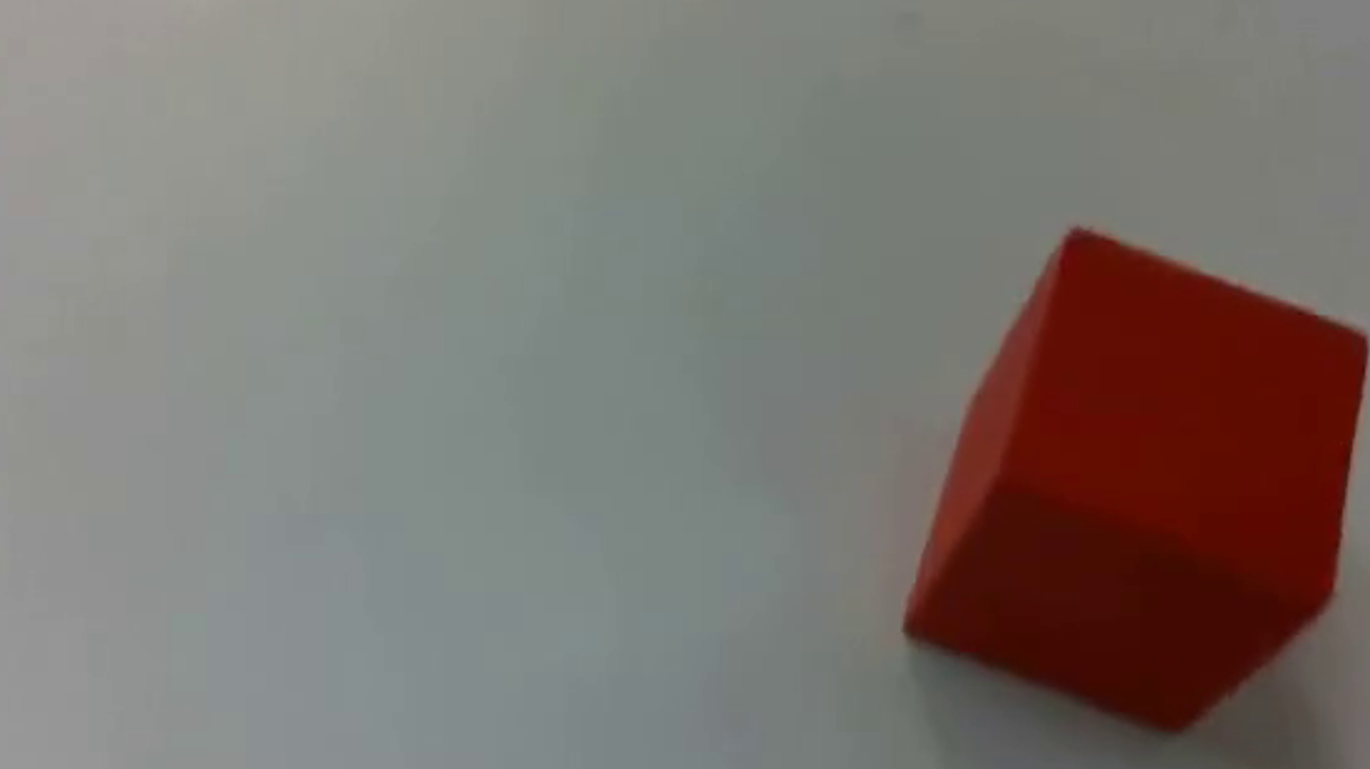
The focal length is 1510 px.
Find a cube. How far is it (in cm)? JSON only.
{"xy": [1145, 480], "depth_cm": 19.8}
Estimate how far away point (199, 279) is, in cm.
25.0
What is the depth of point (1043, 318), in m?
0.209
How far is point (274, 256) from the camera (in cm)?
25.4
